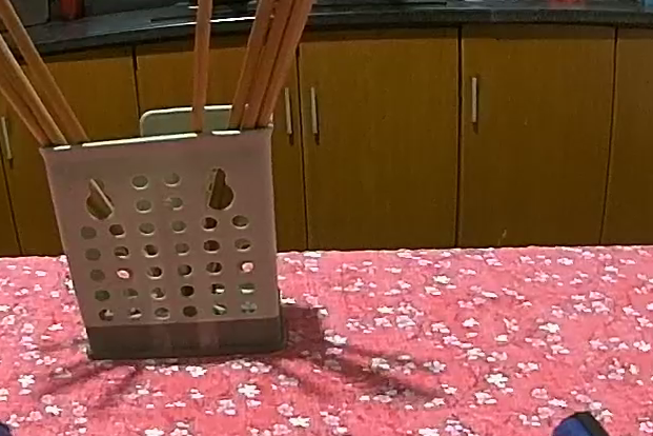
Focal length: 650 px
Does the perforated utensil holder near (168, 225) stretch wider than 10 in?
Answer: No
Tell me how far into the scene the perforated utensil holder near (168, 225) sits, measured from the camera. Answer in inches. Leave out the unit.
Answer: 14.7
